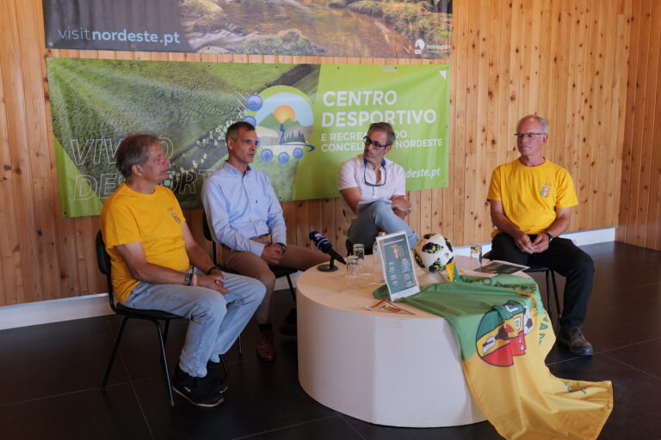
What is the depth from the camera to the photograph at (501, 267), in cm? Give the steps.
Opposite edges: (475, 268), (526, 269)
Real span across the view: about 28.0 cm
Span in the image = sqrt((526 - 475)^2 + (269 - 268)^2) = 51 px
Focal length: about 640 px
Depth = focal length * real span / span in the image = 640 * 28.0 / 51 = 351.4 cm
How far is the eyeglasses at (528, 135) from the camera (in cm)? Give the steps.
Opposite edges: (515, 135), (546, 134)
Real span across the view: about 18.5 cm
Span in the image = sqrt((546 - 515)^2 + (135 - 134)^2) = 31 px
Depth = focal length * real span / span in the image = 640 * 18.5 / 31 = 381.9 cm
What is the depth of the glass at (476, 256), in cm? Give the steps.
Opposite edges: (478, 245), (478, 265)
Real span across the view: about 11.2 cm
Span in the image = 265 - 245 = 20 px
Depth = focal length * real span / span in the image = 640 * 11.2 / 20 = 358.4 cm
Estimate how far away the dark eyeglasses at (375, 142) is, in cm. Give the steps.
Opposite edges: (363, 139), (391, 146)
Real span across the view: about 18.7 cm
Span in the image = sqrt((391 - 363)^2 + (146 - 139)^2) = 29 px
Depth = focal length * real span / span in the image = 640 * 18.7 / 29 = 412.7 cm
